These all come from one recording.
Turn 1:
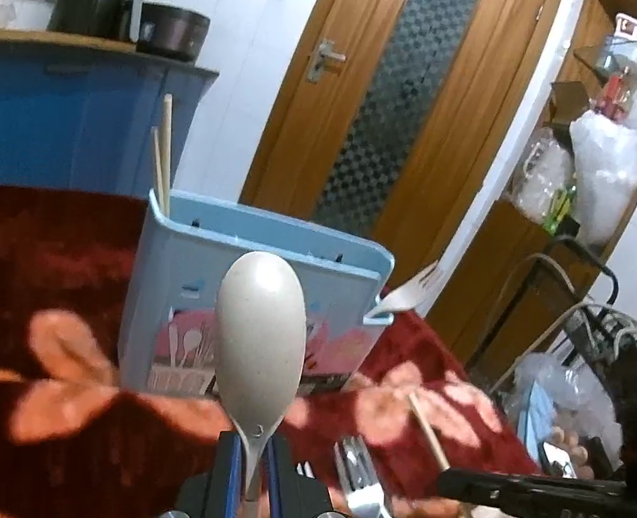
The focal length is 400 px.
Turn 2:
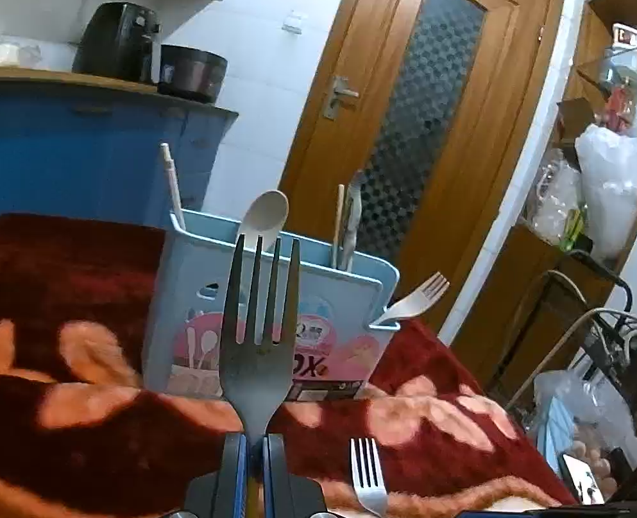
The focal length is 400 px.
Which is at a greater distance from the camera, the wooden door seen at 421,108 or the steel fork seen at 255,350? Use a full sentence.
Checking the wooden door seen at 421,108 against the steel fork seen at 255,350, the farther from the camera turns out to be the wooden door.
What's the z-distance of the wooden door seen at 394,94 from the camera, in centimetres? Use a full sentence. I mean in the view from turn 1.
From the lens, the wooden door seen at 394,94 is about 142.7 centimeters away.
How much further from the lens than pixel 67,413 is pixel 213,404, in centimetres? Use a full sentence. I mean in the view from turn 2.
The extra depth of pixel 213,404 over pixel 67,413 is 6.3 centimeters.
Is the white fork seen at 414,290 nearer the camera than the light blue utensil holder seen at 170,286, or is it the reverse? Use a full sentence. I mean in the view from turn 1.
Between the white fork seen at 414,290 and the light blue utensil holder seen at 170,286, the one more in the foreground is the light blue utensil holder.
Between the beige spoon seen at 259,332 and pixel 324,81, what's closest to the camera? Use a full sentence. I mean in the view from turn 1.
When the beige spoon seen at 259,332 and pixel 324,81 are compared by distance to the camera, the closer is the beige spoon seen at 259,332.
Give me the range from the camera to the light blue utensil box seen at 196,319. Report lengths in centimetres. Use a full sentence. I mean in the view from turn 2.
The camera sees the light blue utensil box seen at 196,319 at a depth of 23.3 centimeters.
